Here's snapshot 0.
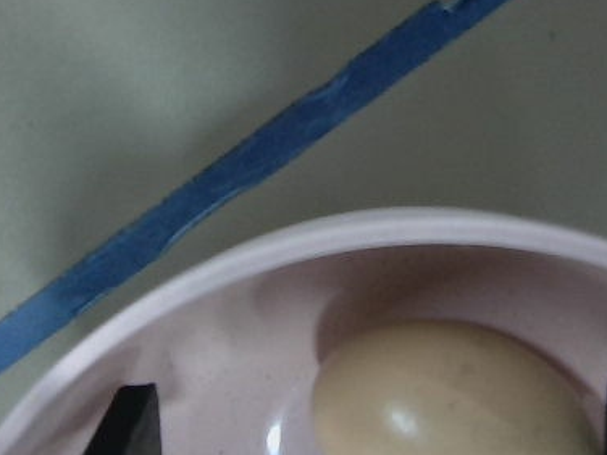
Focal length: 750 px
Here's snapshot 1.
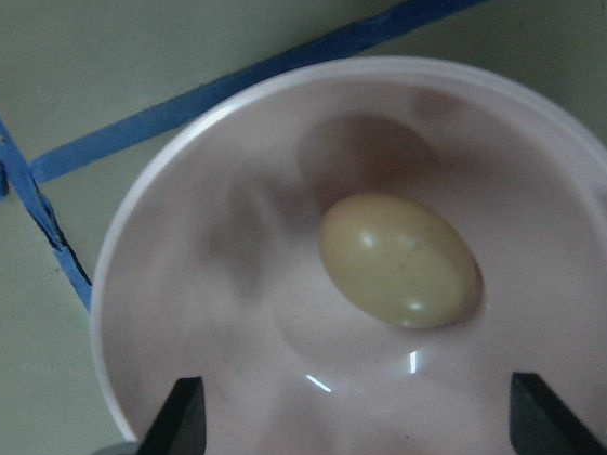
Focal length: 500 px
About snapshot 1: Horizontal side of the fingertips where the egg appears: right
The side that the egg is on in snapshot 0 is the right.
